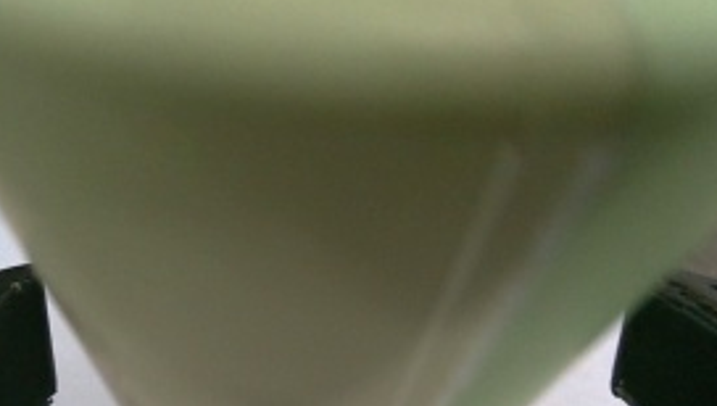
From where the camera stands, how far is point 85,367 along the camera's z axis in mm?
191

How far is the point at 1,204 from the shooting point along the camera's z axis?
0.230 meters

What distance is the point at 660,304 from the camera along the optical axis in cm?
8.3

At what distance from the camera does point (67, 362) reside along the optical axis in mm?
191
